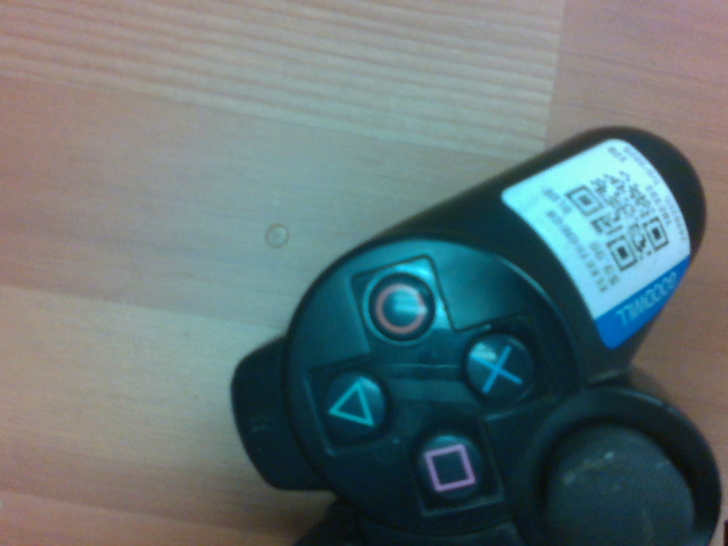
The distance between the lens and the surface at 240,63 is 15 centimeters.
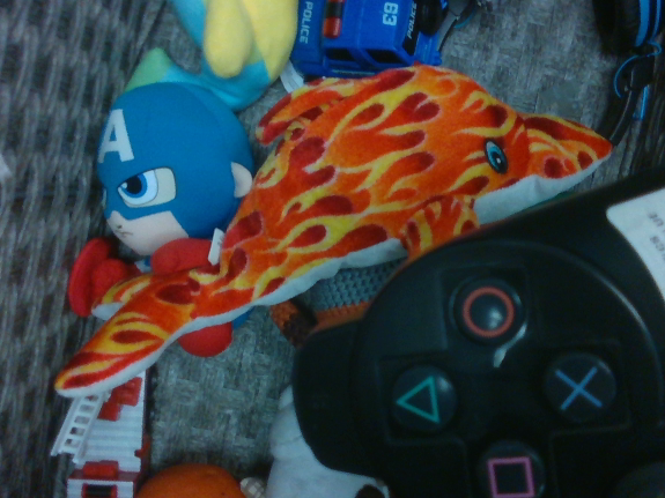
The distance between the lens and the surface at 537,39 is 46 centimeters.
